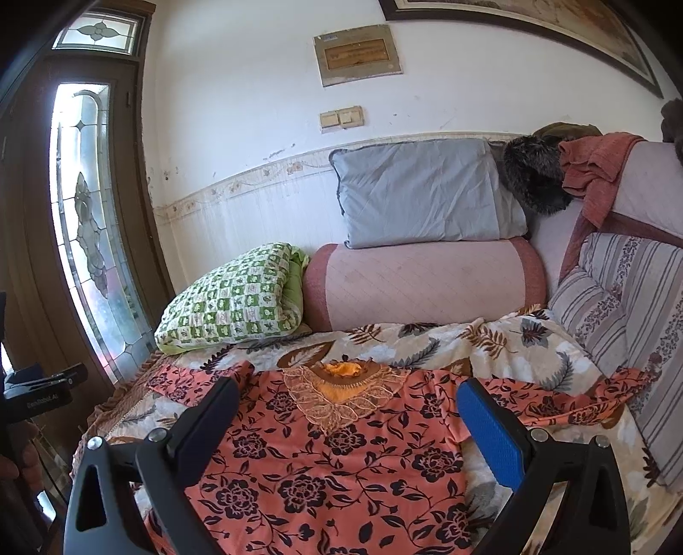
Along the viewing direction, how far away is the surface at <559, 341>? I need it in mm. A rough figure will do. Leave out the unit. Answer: 484
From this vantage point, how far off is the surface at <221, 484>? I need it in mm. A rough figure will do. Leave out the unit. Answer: 309
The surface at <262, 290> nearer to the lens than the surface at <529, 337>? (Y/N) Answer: N.
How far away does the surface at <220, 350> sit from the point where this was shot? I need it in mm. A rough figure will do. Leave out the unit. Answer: 739
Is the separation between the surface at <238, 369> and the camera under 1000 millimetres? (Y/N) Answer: Y.
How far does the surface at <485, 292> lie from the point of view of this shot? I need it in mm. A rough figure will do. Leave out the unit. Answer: 702
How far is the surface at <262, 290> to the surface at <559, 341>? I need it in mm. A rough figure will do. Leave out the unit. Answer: 819
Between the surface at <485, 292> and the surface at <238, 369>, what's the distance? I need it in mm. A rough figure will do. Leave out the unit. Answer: 703
